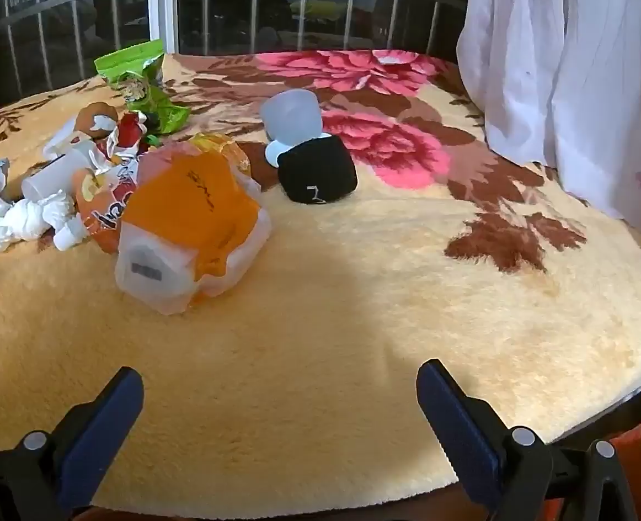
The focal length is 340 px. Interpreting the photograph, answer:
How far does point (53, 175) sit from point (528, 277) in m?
0.382

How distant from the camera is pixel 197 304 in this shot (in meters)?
0.164

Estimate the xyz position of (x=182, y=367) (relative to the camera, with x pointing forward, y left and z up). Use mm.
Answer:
(138, 61, -48)

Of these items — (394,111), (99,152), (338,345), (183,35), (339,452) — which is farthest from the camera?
(183,35)

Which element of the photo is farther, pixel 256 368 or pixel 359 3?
pixel 359 3

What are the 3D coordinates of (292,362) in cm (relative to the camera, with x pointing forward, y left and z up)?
(15.0, 1.2, -4.6)

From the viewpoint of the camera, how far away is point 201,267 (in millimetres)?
136

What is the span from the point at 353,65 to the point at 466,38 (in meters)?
0.235

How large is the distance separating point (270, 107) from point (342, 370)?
0.871ft

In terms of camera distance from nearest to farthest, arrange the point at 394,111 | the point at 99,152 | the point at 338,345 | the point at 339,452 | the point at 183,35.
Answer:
the point at 339,452
the point at 338,345
the point at 99,152
the point at 394,111
the point at 183,35

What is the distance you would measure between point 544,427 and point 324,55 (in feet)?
2.243

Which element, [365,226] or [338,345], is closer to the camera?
[338,345]

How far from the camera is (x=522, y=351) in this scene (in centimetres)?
16.3

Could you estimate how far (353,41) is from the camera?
2.275ft

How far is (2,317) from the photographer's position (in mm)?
131

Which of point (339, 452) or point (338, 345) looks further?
point (338, 345)

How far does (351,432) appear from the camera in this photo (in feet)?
0.432

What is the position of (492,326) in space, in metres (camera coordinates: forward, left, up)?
(0.175, -0.099, -0.036)

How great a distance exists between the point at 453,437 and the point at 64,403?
15.7cm

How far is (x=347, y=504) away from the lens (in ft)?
0.387

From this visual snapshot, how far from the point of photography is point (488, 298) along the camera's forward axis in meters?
0.191

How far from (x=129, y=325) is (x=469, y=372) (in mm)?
172

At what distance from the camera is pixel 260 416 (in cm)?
13.0
